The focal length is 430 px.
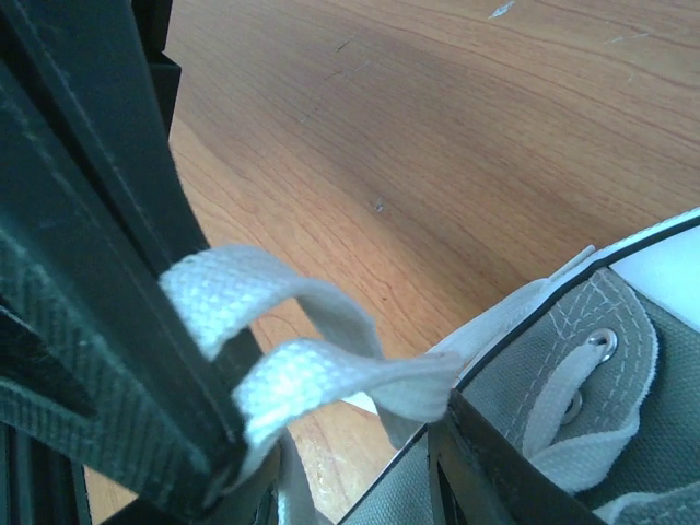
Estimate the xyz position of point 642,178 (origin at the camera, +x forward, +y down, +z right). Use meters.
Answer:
(0.150, -0.029, 0.103)

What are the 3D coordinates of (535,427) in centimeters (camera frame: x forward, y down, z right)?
(9.5, 3.7, 4.1)

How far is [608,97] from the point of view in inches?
6.63

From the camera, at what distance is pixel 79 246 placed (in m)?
0.043

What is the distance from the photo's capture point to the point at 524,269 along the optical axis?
0.156 m

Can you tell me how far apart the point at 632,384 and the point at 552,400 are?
0.053ft

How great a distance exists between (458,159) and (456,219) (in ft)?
0.102

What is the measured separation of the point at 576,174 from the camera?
0.530 feet

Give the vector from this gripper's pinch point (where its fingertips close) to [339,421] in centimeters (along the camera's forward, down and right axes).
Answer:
(6.9, 2.8, -0.5)

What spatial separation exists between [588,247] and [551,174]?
0.035 meters

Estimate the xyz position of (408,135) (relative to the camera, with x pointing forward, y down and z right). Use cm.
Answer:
(21.2, -6.3, 2.9)

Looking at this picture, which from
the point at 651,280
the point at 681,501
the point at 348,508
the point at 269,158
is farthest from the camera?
the point at 269,158

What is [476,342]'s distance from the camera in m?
0.137

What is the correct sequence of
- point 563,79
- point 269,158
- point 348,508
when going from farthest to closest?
point 269,158, point 563,79, point 348,508

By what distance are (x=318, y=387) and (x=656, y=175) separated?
15.4cm

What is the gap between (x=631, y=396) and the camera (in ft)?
0.279

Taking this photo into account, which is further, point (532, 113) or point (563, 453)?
point (532, 113)

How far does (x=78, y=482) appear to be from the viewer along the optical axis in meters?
0.224

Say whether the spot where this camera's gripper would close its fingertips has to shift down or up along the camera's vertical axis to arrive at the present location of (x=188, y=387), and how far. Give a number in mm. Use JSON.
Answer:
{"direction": "up", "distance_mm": 21}

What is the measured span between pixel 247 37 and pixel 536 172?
10.59 inches

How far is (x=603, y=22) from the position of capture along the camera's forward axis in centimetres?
18.5

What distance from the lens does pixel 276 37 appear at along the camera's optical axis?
0.316 metres

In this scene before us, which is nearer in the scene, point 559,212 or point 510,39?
point 559,212

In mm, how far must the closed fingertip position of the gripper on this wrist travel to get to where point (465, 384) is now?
42

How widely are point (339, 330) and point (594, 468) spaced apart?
0.183ft

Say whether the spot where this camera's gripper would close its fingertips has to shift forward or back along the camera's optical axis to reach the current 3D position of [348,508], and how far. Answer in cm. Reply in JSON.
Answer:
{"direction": "forward", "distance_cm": 5.3}

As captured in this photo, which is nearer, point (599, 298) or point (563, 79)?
point (599, 298)
